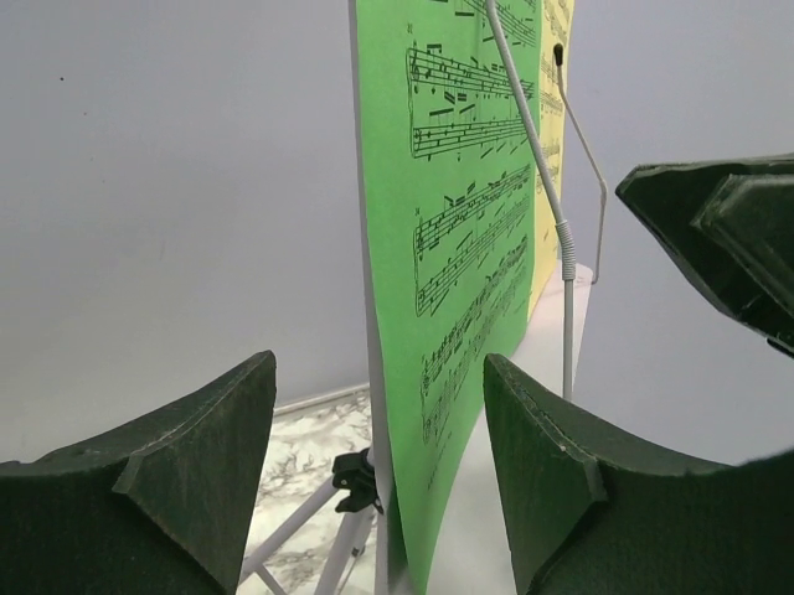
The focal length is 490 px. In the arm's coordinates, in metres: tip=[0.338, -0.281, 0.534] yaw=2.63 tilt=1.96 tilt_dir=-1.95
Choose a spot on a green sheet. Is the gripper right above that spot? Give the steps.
Green sheet: pixel (448, 161)
Spot straight below the gripper: (379, 365)
Offset right in the picture ~ 0.002 m
Offset up in the picture ~ 0.018 m
Picture right, in the arm's axes = (cos(yaw), sin(yaw)) = (cos(2.63), sin(2.63)) = (-0.872, 0.490)
Picture up, in the arm's axes = (-sin(yaw), cos(yaw)) = (-0.490, -0.872)
Move = offset right * picture right + offset up * picture up = 0.002 * (-0.872, 0.490) + 0.018 * (-0.490, -0.872) = (-0.011, -0.015) m
Goal = tip + move = (0.338, -0.281) + (-0.011, -0.015) = (0.327, -0.296) m
Distance to move = sqrt((-0.011)**2 + (-0.015)**2) = 0.019 m
Lined up (within 0.02 m)? 0.019 < 0.02, so yes
